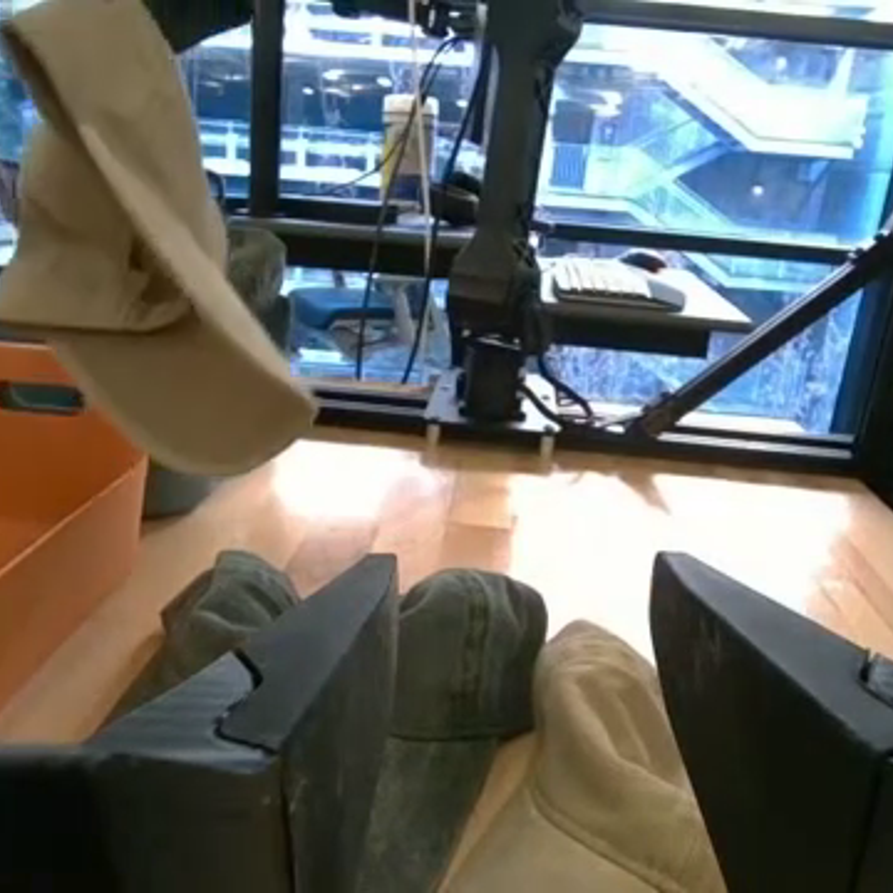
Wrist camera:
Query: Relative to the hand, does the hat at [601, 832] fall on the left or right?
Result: right
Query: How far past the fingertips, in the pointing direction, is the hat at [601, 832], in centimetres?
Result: approximately 10.4 cm
